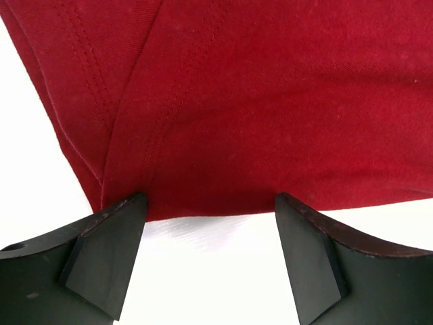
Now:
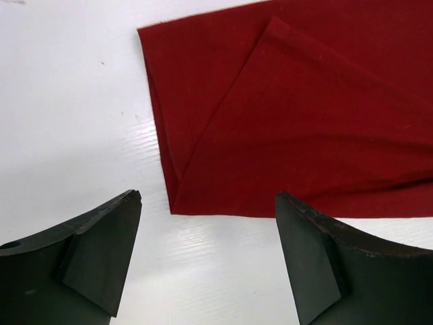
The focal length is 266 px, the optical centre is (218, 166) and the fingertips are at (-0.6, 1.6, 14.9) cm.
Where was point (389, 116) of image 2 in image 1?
out of view
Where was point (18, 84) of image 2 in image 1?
out of view
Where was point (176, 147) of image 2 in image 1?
[78, 123]
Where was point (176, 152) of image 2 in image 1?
[80, 134]
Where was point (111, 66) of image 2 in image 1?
out of view
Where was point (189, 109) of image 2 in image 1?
[88, 49]
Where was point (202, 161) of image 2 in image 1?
[129, 143]
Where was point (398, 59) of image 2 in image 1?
out of view
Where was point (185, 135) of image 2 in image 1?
[90, 101]
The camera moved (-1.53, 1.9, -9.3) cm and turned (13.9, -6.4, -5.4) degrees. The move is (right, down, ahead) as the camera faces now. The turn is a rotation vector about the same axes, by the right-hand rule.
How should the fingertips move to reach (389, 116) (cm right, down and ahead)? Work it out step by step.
Same point in image 1: out of view, so can't triangulate
Estimated depth ≈ 22.9 cm
Right of the camera ≈ 14.9 cm
Down from the camera ≈ -4.4 cm
Offset = (right, down, depth) − fingertips = (14.9, -4.4, 22.9) − (-0.6, 1.6, 14.9) = (15.5, -6.0, 8.0) cm
Is that point where the fingertips would close? no
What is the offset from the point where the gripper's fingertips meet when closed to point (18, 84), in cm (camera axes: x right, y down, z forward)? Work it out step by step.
Same point in image 1: out of view, so can't triangulate
Estimated depth ≈ 22.9 cm
Right of the camera ≈ -17.5 cm
Down from the camera ≈ -7.1 cm
Offset = (right, down, depth) − fingertips = (-17.5, -7.1, 22.9) − (-0.6, 1.6, 14.9) = (-16.9, -8.7, 8.0) cm
Is that point where the fingertips would close? no
